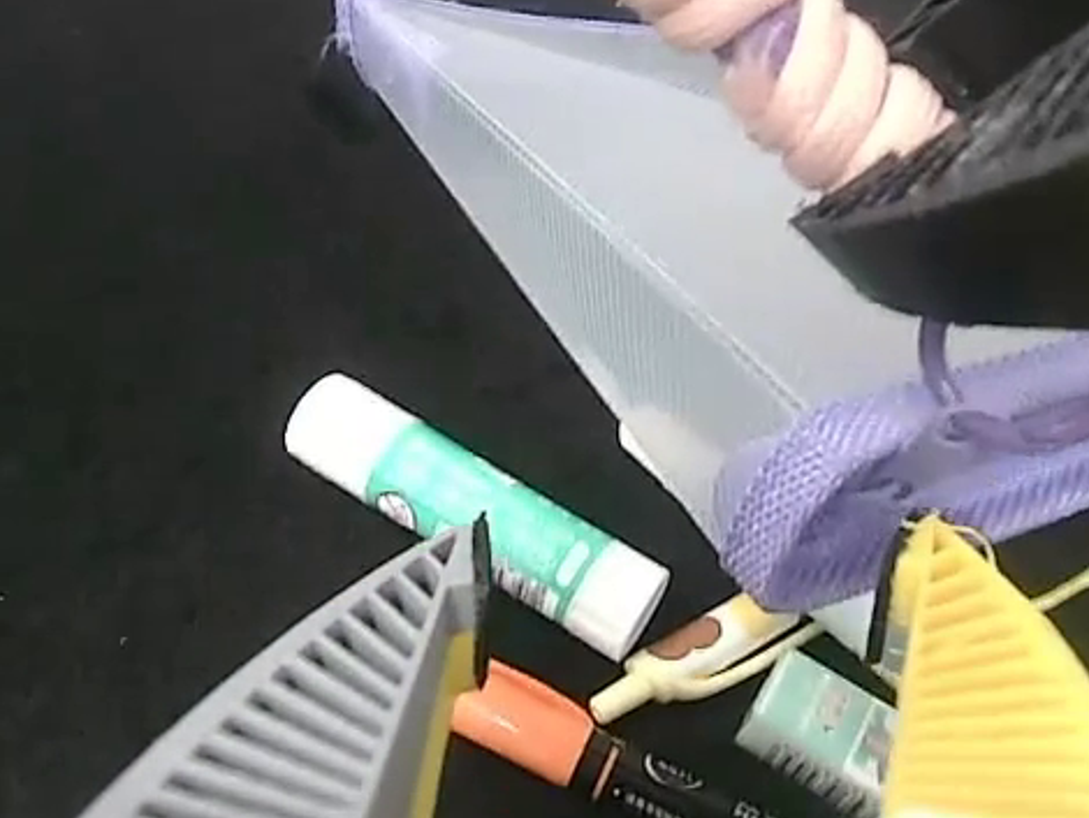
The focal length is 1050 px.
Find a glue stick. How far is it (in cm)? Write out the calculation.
Location: (571, 573)
Edges: (298, 408), (647, 619)
Size in the image = sqrt((647 - 298)^2 + (619 - 408)^2) = 408 px
Real size ≈ 7.9 cm
Depth = focal length * real size / size in the image = 1050 * 7.9 / 408 = 20.3 cm
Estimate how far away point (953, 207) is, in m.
0.09
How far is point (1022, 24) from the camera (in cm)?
11.0
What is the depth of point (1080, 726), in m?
0.09
